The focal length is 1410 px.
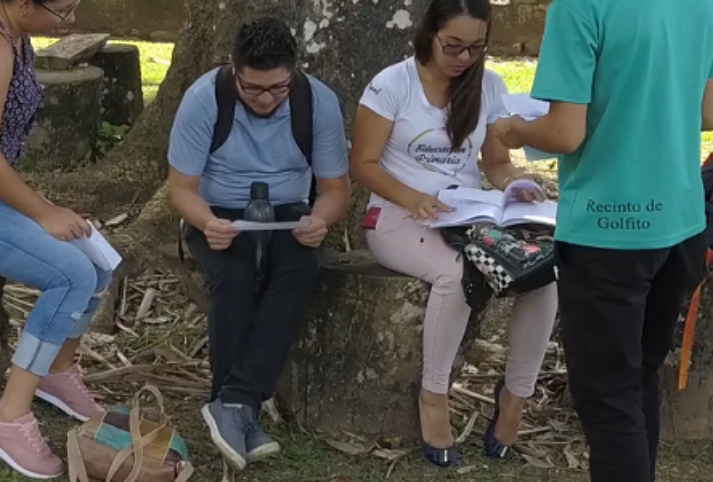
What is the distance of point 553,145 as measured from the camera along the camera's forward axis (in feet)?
10.2

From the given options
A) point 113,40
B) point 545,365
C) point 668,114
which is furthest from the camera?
point 113,40

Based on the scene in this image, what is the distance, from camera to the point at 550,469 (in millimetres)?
4115

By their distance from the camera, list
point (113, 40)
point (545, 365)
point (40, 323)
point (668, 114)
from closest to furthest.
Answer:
point (668, 114)
point (40, 323)
point (545, 365)
point (113, 40)

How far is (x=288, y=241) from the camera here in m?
3.92

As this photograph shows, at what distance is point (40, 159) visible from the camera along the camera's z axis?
20.4ft

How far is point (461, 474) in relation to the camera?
13.2 feet

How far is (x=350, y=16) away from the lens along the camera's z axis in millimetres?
4803

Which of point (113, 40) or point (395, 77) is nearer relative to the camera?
point (395, 77)

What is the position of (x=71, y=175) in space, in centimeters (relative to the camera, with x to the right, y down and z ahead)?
(-117, -27, 573)

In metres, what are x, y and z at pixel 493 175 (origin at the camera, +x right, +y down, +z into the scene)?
(0.39, -0.19, 4.08)

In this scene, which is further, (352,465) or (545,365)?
(545,365)

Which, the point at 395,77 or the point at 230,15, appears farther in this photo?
the point at 230,15

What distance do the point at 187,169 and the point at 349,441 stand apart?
911mm

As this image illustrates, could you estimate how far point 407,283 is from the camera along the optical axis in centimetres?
399

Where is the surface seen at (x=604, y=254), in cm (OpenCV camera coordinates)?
(54, 3, 316)

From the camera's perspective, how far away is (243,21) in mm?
4862

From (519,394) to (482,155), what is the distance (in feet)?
2.25

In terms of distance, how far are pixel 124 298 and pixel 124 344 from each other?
29cm

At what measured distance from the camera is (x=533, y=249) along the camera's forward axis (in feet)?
12.4

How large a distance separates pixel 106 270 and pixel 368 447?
91cm

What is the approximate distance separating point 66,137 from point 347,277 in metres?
2.69

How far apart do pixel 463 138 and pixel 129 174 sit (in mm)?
2047
